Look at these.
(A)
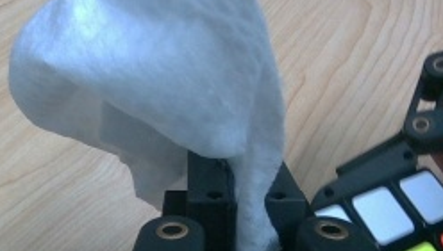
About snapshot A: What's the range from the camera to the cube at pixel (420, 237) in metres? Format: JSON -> {"value_m": 0.110}
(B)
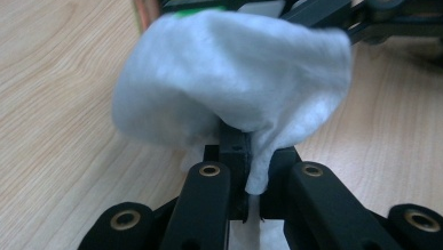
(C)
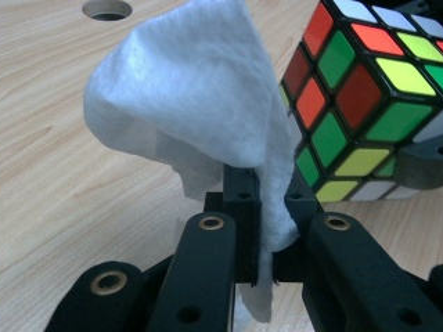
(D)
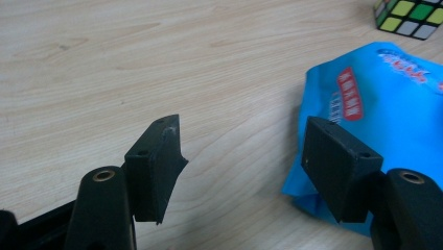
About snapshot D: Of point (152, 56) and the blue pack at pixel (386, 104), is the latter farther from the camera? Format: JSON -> {"value": false}
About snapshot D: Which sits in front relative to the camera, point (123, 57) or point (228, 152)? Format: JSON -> {"value": "point (228, 152)"}
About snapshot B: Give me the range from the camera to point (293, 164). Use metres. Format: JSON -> {"value_m": 0.080}
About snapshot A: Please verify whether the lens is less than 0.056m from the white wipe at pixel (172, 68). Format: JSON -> {"value": false}
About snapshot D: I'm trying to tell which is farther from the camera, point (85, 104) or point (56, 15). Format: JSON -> {"value": "point (56, 15)"}
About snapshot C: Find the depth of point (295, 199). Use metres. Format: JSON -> {"value_m": 0.078}
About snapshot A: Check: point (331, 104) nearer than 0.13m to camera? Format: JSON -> {"value": false}
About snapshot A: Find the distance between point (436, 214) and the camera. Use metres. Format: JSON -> {"value_m": 0.115}
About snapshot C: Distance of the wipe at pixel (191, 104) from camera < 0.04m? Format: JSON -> {"value": false}
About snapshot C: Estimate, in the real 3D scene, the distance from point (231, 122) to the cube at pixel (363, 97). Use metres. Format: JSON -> {"value_m": 0.041}
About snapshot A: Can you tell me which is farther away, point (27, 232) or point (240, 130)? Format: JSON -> {"value": "point (27, 232)"}
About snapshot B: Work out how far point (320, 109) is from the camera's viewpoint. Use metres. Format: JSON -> {"value_m": 0.078}
